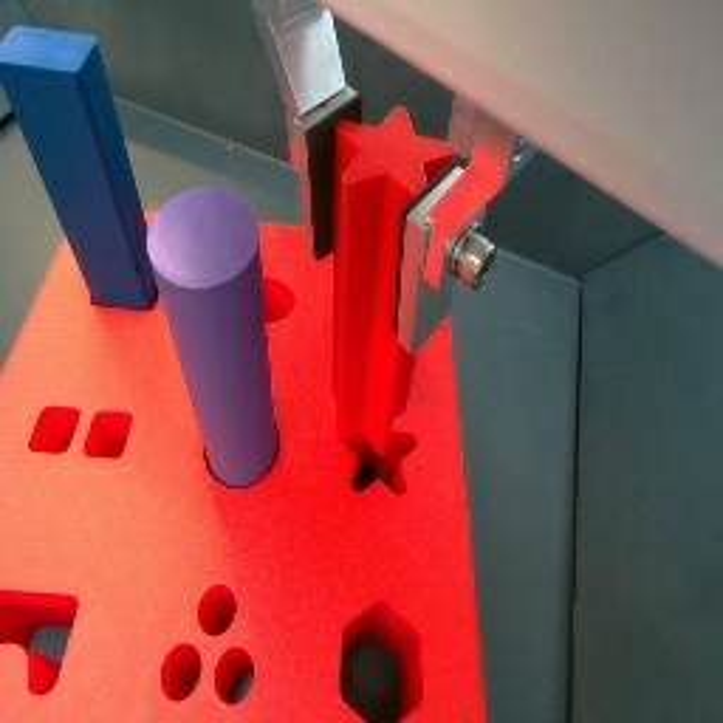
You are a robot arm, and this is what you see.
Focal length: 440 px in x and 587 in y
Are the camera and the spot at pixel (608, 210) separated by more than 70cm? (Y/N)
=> N
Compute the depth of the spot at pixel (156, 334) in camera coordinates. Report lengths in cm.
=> 23.4cm
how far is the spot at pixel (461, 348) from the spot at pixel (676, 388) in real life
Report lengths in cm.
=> 12.7cm
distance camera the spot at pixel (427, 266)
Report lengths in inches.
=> 4.3in
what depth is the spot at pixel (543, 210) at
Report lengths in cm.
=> 33.7cm
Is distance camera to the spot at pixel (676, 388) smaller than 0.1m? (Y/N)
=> N
